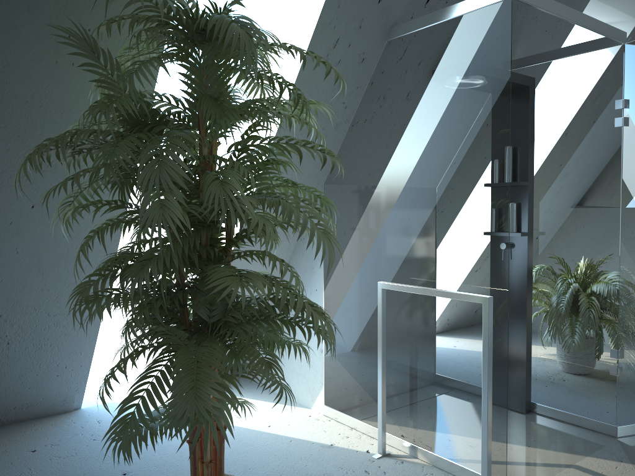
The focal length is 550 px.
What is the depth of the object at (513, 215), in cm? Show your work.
Endpoints: (513, 202), (513, 232)
Physical size ≈ 17.8 cm
Size in pixels = 232 - 202 = 30 px
Depth = focal length * physical size / size in pixels = 550 * 17.8 / 30 = 326.3 cm
